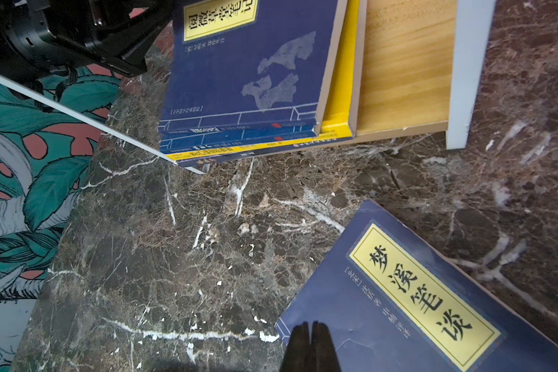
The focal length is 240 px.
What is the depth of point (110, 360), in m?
0.314
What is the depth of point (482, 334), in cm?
13.9
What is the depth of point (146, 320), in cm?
30.2
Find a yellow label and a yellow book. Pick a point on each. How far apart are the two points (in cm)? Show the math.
Yellow label: pixel (451, 324), depth ≈ 14.7 cm
Yellow book: pixel (338, 128), depth ≈ 16.4 cm
Gap across the image ≈ 13.3 cm
Depth gap = 16.4 − 14.7 = 1.7 cm
Distance = √(gap across the image² + depth gap²) = √(13.3² + 1.7²) = 13.4 cm
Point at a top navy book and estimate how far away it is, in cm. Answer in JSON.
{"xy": [256, 35], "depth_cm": 19.4}
